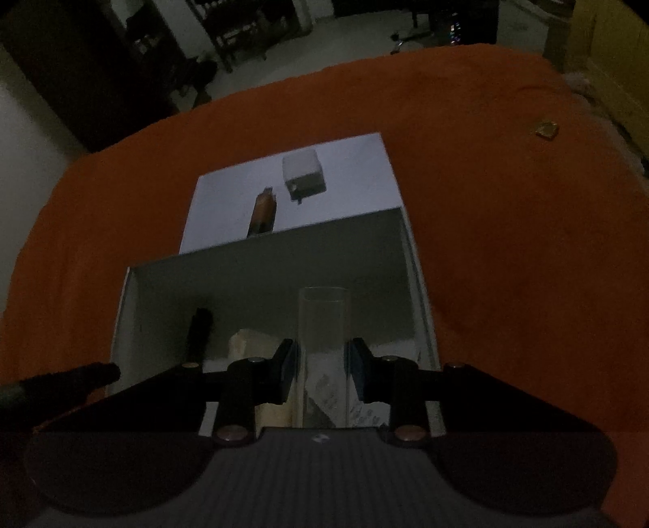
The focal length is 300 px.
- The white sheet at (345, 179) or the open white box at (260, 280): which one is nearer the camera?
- the open white box
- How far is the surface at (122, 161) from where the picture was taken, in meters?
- 0.782 meters
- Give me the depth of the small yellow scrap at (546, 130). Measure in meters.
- 0.431 meters
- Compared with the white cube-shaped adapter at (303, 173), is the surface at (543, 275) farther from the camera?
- nope
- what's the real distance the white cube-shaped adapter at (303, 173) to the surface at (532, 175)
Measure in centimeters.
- 38.5 centimeters
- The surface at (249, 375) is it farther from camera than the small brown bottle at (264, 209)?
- nope
